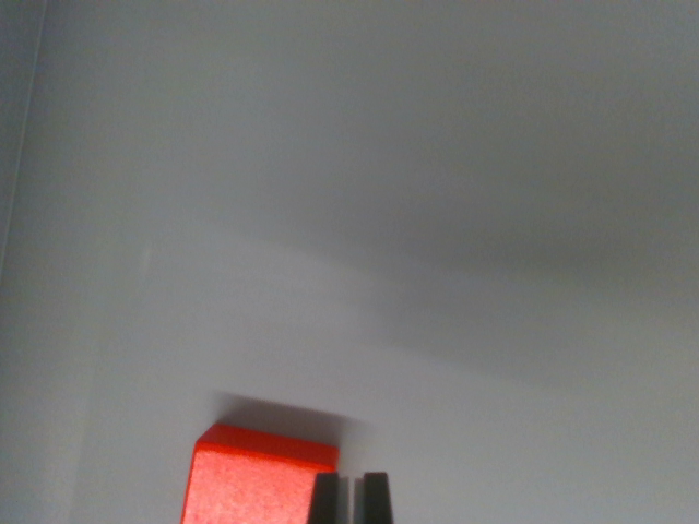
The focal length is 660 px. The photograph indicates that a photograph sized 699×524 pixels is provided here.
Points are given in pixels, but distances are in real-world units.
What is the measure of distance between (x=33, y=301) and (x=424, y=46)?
0.152m

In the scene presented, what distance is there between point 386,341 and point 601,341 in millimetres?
70

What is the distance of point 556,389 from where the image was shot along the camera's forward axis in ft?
0.720

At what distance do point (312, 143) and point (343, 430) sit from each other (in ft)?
0.314

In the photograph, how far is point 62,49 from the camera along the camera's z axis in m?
0.215

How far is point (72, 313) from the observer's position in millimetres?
223

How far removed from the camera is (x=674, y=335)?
217 millimetres

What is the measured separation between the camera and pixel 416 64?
215mm

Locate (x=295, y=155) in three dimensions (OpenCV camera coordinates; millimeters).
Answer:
(-19, -37, 218)

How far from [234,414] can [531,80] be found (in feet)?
0.479

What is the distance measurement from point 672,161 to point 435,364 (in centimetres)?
9.9

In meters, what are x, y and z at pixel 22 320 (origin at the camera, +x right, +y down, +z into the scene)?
(-0.109, 0.017, 0.222)

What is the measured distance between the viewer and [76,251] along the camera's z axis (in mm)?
221

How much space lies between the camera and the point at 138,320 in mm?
223

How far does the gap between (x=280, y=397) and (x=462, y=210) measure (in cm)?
8.7

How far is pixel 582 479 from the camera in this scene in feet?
0.724

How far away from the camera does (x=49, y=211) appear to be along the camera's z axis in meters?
0.219

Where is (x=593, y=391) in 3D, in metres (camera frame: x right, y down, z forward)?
(0.078, 0.040, 0.219)
